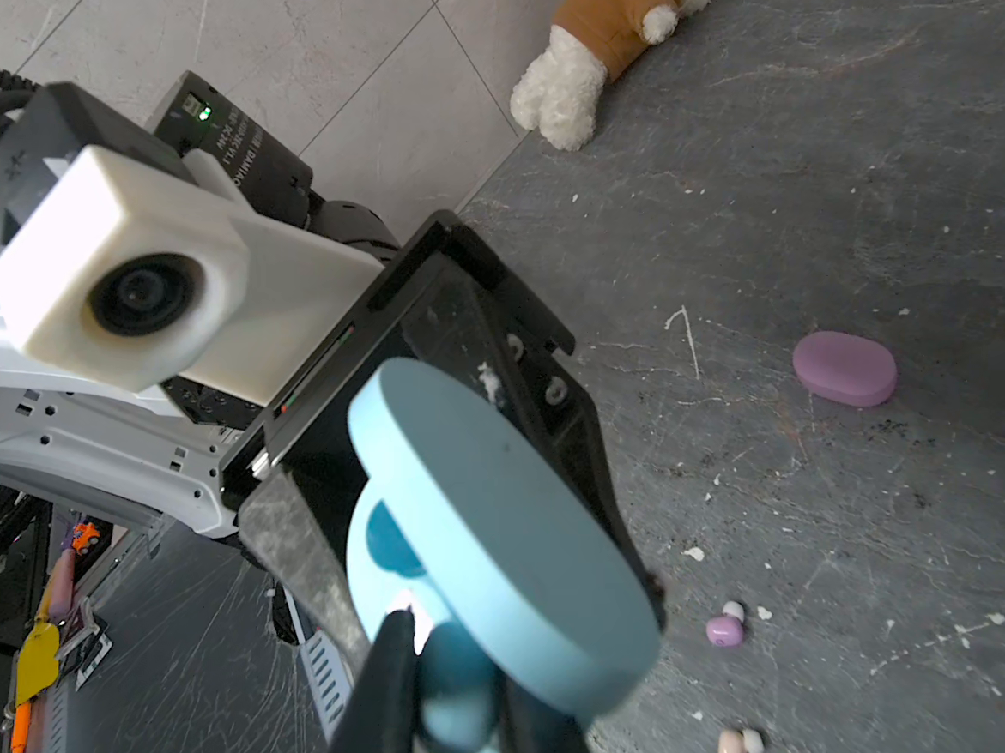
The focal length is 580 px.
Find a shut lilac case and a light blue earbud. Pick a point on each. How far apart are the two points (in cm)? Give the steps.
Shut lilac case: pixel (844, 367), depth ≈ 38.6 cm
Light blue earbud: pixel (455, 683), depth ≈ 7.8 cm
Offset in the image plane ≈ 25.6 cm
Depth offset = 38.6 - 7.8 = 30.8 cm
Total distance = √(offset in the image plane² + depth offset²) = √(25.6² + 30.8²) = 40.0 cm
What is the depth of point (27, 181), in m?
0.104
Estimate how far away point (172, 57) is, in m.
0.614
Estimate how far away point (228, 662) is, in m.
0.591
